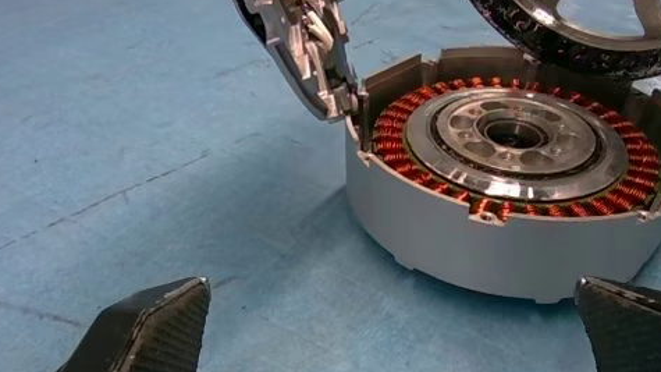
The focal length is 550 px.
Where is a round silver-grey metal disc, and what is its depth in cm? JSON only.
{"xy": [543, 148], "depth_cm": 14.7}
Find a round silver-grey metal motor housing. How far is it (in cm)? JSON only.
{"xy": [521, 255], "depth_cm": 12.2}
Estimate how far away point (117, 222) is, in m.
0.16
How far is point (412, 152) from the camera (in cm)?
14.8
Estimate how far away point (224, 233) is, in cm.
16.0
